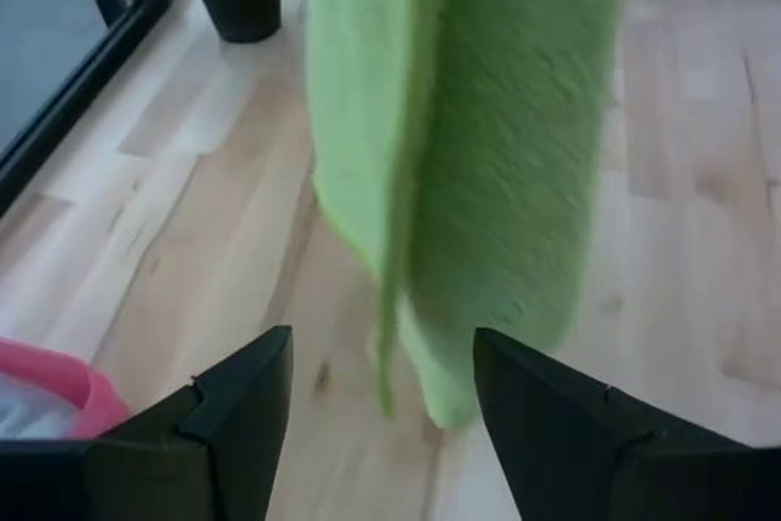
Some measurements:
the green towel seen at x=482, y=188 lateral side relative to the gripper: right
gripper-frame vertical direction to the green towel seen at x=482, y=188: up
